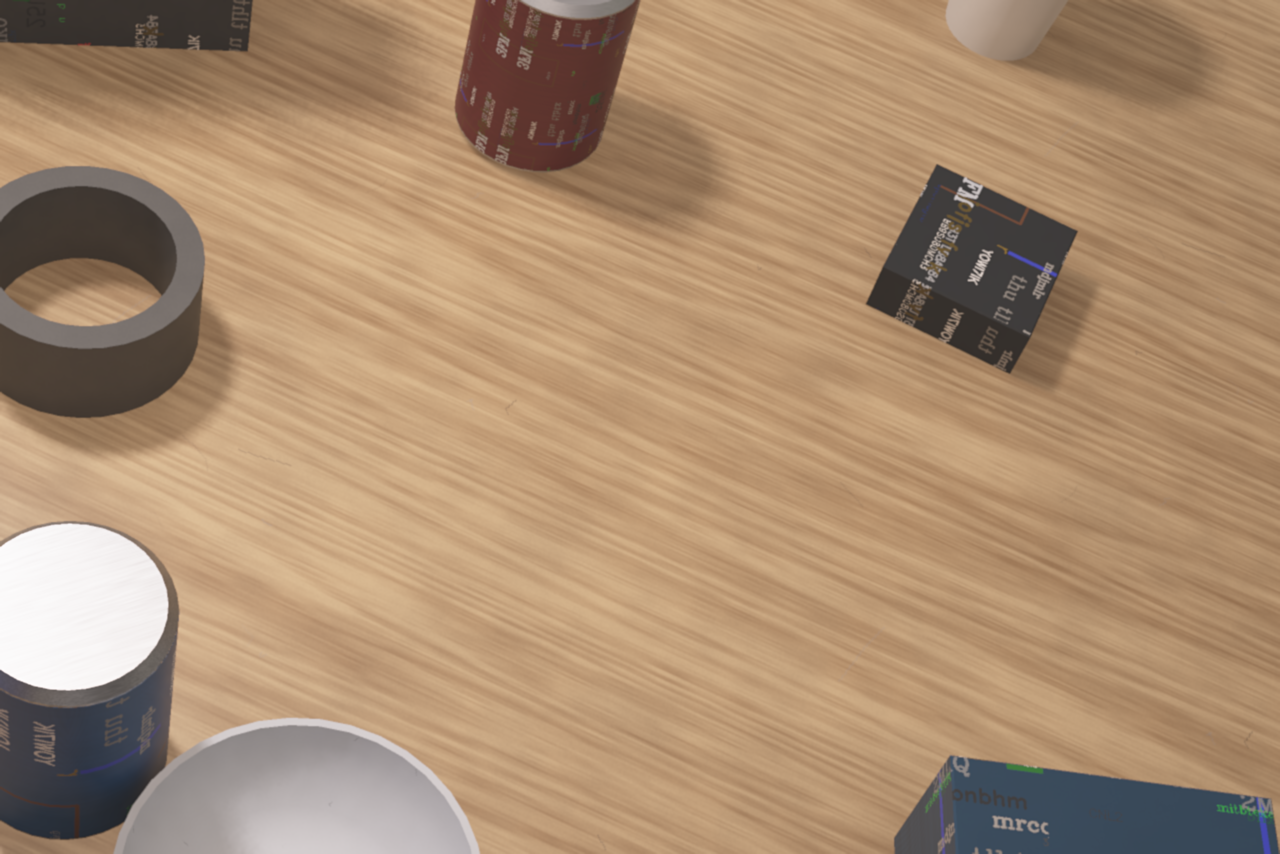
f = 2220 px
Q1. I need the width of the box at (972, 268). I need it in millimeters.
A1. 76

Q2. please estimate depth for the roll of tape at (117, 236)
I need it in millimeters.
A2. 973

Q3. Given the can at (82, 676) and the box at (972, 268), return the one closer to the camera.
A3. can

